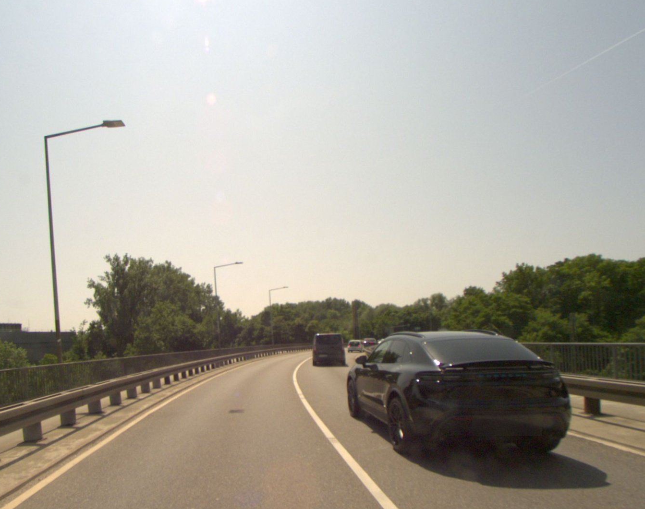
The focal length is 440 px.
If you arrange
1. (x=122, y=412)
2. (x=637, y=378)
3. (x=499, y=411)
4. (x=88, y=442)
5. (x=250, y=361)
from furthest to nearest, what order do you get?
(x=250, y=361) → (x=637, y=378) → (x=122, y=412) → (x=88, y=442) → (x=499, y=411)

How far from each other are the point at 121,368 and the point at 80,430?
10675 millimetres

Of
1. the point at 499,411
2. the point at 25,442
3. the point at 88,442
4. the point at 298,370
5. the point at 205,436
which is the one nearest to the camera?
the point at 499,411

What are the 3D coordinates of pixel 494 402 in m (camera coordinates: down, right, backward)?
(1.36, 1.52, -4.22)

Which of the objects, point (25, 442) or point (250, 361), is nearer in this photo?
point (25, 442)

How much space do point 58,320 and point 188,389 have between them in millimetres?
4887

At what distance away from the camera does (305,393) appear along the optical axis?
13.2m

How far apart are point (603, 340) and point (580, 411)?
95.5 m

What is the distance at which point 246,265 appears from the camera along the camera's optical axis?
40210 mm

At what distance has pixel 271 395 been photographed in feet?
42.3

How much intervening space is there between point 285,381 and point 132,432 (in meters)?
10.4

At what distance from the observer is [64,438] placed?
6375 millimetres

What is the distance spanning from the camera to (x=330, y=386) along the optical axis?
15429 mm

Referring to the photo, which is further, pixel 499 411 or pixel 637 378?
pixel 637 378

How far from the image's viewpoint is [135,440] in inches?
262

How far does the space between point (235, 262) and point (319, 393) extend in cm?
2596

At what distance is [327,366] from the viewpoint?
27.0 m

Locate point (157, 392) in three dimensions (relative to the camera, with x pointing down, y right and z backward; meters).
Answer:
(4.32, -5.35, -12.87)

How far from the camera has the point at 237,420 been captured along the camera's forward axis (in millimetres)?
8708

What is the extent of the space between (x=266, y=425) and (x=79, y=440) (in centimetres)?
355

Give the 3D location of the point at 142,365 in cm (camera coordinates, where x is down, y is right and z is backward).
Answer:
(517, -877, -1942)

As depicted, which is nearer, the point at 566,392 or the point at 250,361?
the point at 566,392

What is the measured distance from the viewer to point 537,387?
4.20 metres
